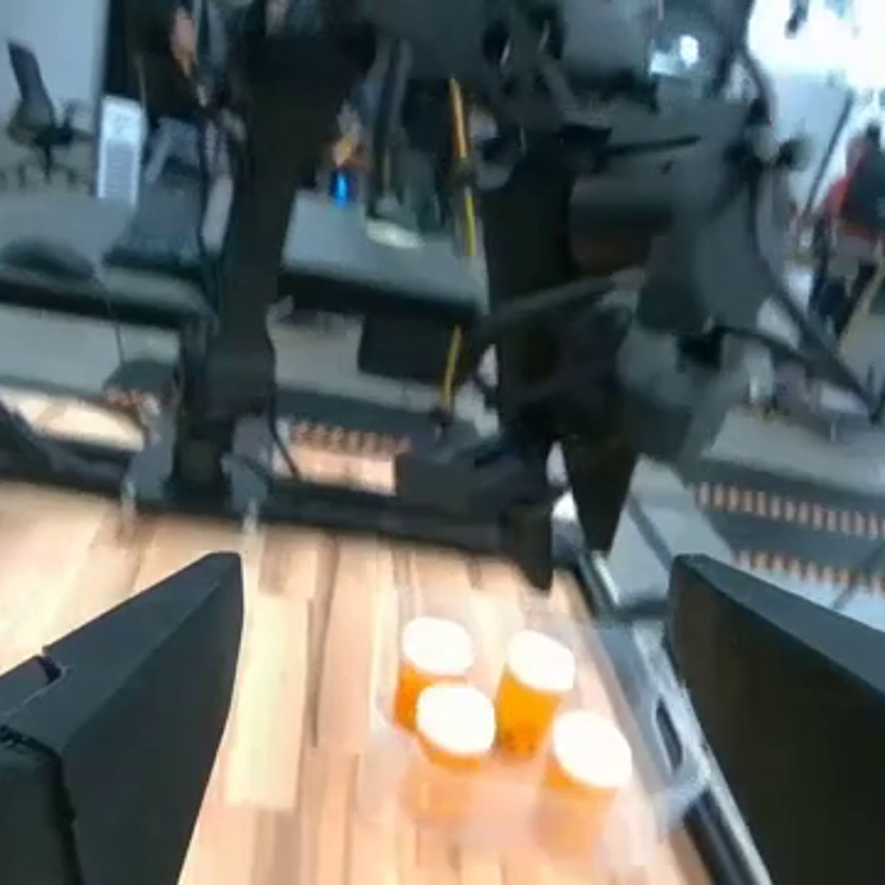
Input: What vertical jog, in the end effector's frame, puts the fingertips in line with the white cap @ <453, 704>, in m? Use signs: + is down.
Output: 0.248
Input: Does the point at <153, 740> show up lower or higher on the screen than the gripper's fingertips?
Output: lower
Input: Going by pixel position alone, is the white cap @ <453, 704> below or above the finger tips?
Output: below
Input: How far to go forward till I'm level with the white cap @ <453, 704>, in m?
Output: 0.287
